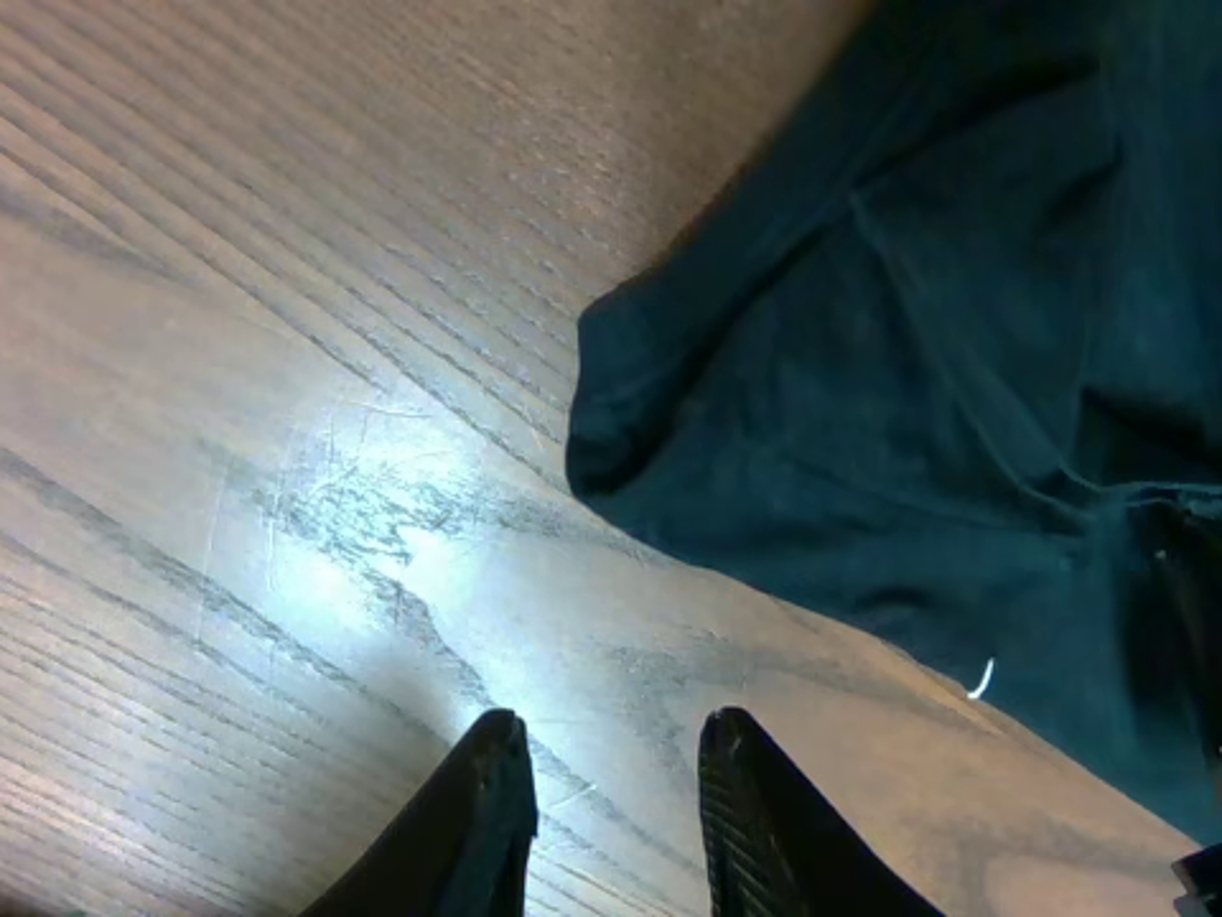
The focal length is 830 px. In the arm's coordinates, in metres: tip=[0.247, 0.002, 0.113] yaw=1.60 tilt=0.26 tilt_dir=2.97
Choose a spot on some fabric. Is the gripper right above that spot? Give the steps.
Fabric: pixel (1032, 314)
Spot straight below the gripper: (588, 491)
Error right in the image ~ 0.111 m
Error up in the image ~ 0.047 m
Image right, in the arm's axes = (cos(yaw), sin(yaw)) = (cos(1.60), sin(1.60)) = (-0.029, 1.000)
Image up, in the arm's axes = (-sin(yaw), cos(yaw)) = (-1.000, -0.029)
Move = error right * image right + error up * image up = 0.111 * (-0.029, 1.000) + 0.047 * (-1.000, -0.029) = (-0.050, 0.110) m
Goal = tip + move = (0.247, 0.002) + (-0.050, 0.110) = (0.197, 0.112) m
Length of the move = sqrt((-0.050)**2 + 0.110**2) = 0.121 m
Lined up (within 0.02 m)? 0.121 >= 0.02, so no
